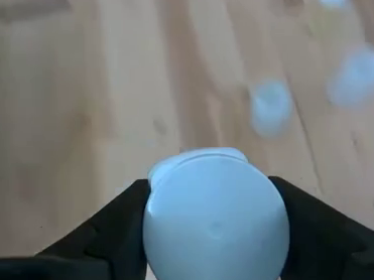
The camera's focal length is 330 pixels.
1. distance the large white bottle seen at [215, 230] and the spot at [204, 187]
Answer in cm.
1.1cm
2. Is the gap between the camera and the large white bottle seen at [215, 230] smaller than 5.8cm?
no
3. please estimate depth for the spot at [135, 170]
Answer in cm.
34.9cm
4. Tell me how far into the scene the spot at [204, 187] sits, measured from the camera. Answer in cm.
8.8cm
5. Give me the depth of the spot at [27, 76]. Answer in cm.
39.9cm
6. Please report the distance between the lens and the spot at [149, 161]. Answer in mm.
351mm
